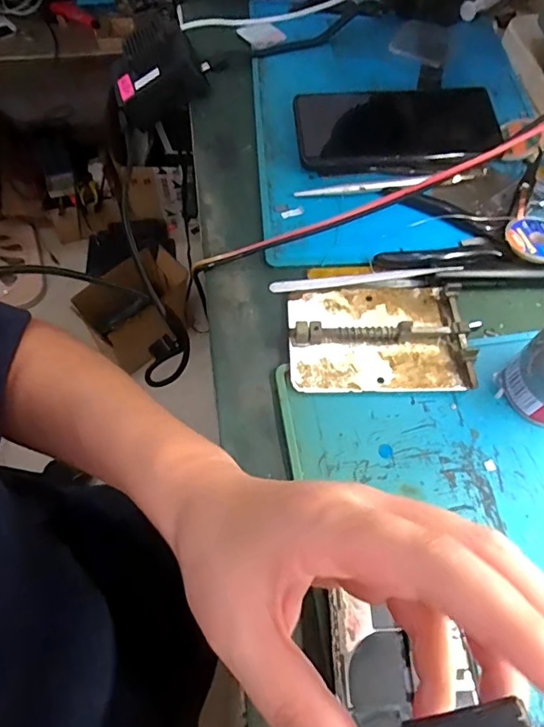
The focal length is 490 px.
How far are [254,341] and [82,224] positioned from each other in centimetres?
112.4

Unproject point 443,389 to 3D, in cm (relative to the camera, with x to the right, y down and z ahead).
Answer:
(10.8, 1.6, 30.8)

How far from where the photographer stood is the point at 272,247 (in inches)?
13.82

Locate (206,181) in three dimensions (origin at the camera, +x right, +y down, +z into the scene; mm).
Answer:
(-52, -146, 389)

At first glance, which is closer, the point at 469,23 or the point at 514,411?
the point at 514,411

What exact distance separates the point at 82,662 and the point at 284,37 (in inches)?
21.06

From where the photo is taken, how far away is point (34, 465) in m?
0.476

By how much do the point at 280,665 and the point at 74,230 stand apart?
132.7 cm

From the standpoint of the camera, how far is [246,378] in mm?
316

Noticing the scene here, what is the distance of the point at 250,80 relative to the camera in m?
0.450

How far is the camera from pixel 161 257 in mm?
1114

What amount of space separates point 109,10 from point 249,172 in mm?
736

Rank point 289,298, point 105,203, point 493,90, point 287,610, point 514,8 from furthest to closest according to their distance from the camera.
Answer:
point 105,203
point 514,8
point 493,90
point 289,298
point 287,610

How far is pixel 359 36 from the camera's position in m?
0.469

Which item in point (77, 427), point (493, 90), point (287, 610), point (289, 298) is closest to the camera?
point (287, 610)

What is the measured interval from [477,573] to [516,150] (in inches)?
14.78

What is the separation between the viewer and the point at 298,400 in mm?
305

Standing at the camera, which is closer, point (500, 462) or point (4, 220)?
point (500, 462)

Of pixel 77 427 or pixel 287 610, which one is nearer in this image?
pixel 287 610

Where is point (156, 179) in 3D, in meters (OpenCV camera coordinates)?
(-0.282, -0.447, 1.187)

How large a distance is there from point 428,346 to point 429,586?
0.691ft

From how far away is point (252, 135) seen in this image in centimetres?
41.5

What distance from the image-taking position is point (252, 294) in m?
0.346
